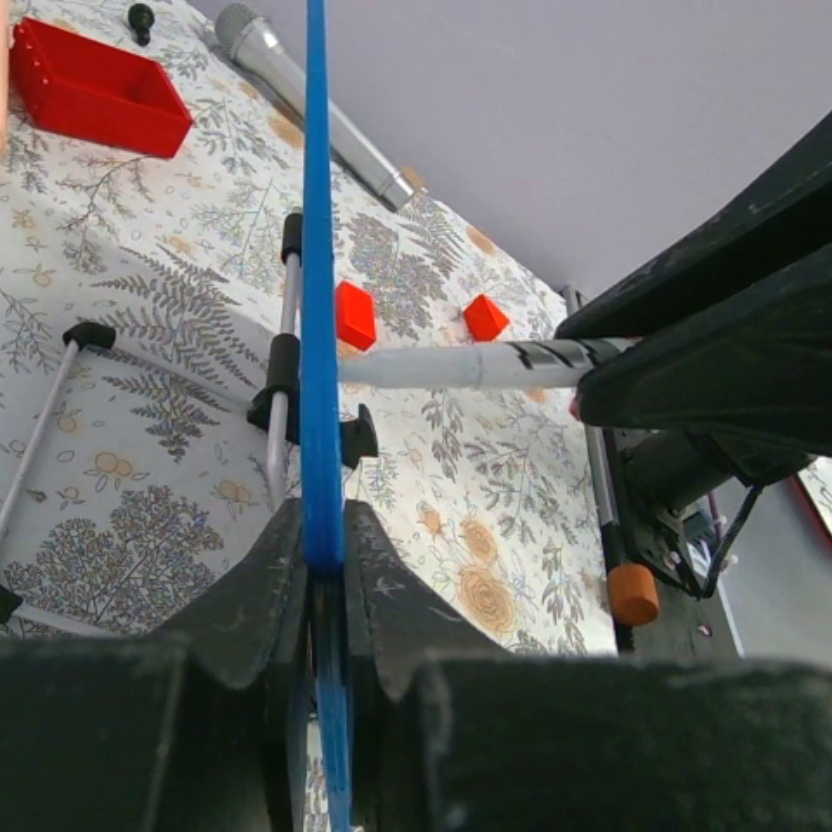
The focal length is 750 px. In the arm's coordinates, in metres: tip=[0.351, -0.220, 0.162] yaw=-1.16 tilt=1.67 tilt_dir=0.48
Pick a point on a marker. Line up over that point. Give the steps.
Marker: pixel (503, 364)
Going straight down, the gripper lands at: (69, 774)
Offset right in the image ≈ 0.018 m
Offset up in the image ≈ 0.022 m
Image right, in the arm's axes = (cos(yaw), sin(yaw)) = (cos(-1.16), sin(-1.16)) = (0.399, -0.917)
Image up, in the arm's axes = (-sin(yaw), cos(yaw)) = (0.917, 0.399)
Move = offset right × image right + offset up × image up = 0.018 × (0.399, -0.917) + 0.022 × (0.917, 0.399) = (0.027, -0.008) m
Target = tip + move = (0.351, -0.220) + (0.027, -0.008) = (0.378, -0.228) m
Length of the move = √(0.027² + (-0.008)²) = 0.028 m
Lined up already (within 0.02 m)? 0.028 ≥ 0.02, so no
